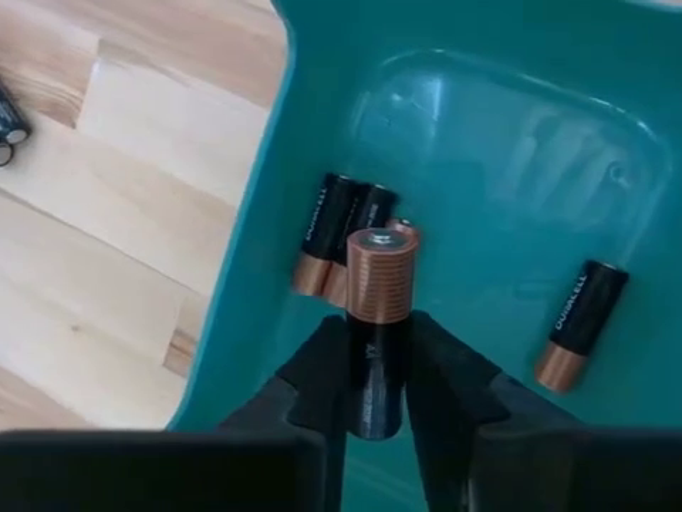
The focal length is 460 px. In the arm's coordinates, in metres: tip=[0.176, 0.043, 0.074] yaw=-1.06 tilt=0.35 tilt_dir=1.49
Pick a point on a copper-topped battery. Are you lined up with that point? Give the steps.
Copper-topped battery: pixel (380, 246)
Spot straight below the gripper: (368, 338)
Gap right in the image ≈ 0.005 m
Gap up in the image ≈ 0.023 m
Image right, in the arm's axes = (cos(yaw), sin(yaw)) = (cos(-1.06), sin(-1.06)) = (0.489, -0.872)
Image up, in the arm's axes = (-sin(yaw), cos(yaw)) = (0.872, 0.489)
Move = gap right * image right + gap up * image up = 0.005 * (0.489, -0.872) + 0.023 * (0.872, 0.489) = (0.023, 0.007) m
Goal = tip + move = (0.176, 0.043) + (0.023, 0.007) = (0.199, 0.050) m
Length of the move = sqrt(0.023^2 + 0.007^2) = 0.024 m
Lined up (within 0.02 m)? 0.024 >= 0.02, so no
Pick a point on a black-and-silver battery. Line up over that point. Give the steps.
Black-and-silver battery: pixel (600, 282)
Spot straight below the gripper: (368, 338)
Gap right in the image ≈ 0.067 m
Gap up in the image ≈ 0.003 m
Image right, in the arm's axes = (cos(yaw), sin(yaw)) = (cos(-1.06), sin(-1.06)) = (0.489, -0.872)
Image up, in the arm's axes = (-sin(yaw), cos(yaw)) = (0.872, 0.489)
Move = gap right * image right + gap up * image up = 0.067 * (0.489, -0.872) + 0.003 * (0.872, 0.489) = (0.035, -0.057) m
Goal = tip + move = (0.176, 0.043) + (0.035, -0.057) = (0.211, -0.014) m
Length of the move = sqrt(0.035^2 + (-0.057)^2) = 0.067 m
Lined up before the move (within 0.02 m)? 0.067 >= 0.02, so no
